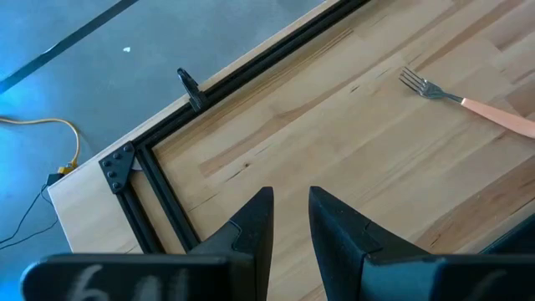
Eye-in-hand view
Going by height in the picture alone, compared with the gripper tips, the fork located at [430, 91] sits higher.
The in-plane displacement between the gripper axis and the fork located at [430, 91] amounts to 22cm right and 1cm up.
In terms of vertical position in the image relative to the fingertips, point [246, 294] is further down.
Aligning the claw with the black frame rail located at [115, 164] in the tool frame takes 25cm left and 10cm down.
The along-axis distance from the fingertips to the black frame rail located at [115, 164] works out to 29cm.
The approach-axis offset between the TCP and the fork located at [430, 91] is 30cm.
